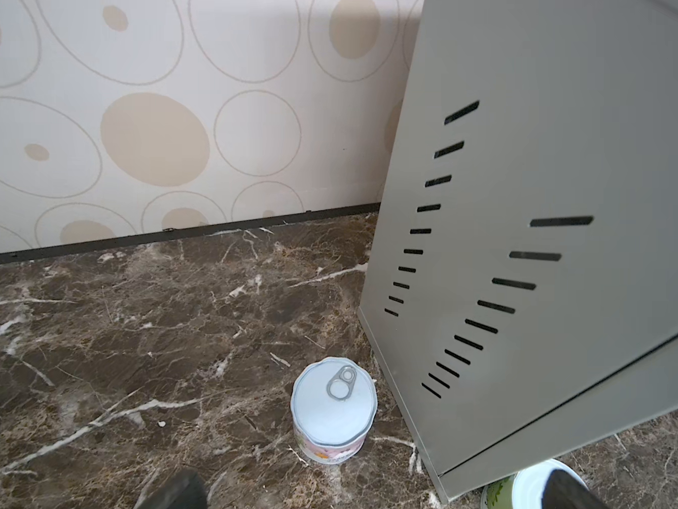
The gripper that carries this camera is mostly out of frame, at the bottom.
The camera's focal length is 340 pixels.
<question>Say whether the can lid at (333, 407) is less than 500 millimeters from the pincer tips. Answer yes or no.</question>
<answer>yes</answer>
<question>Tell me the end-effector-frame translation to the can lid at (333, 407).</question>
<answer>30 millimeters to the left; 122 millimeters down; 160 millimeters forward</answer>
